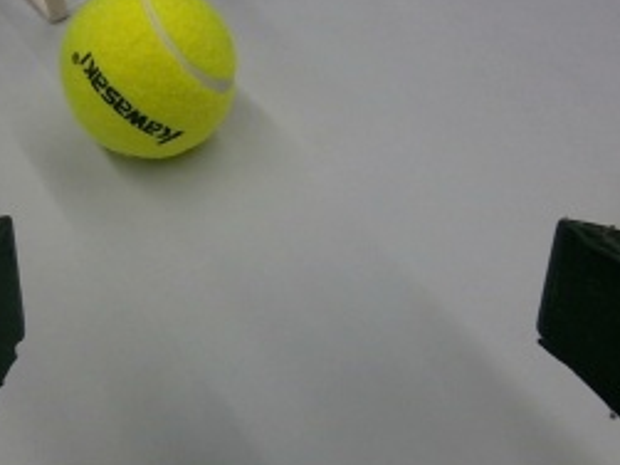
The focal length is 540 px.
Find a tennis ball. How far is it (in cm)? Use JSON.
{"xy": [149, 63], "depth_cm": 17.7}
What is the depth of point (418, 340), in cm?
18.1
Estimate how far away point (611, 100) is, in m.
0.263
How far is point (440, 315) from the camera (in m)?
0.187
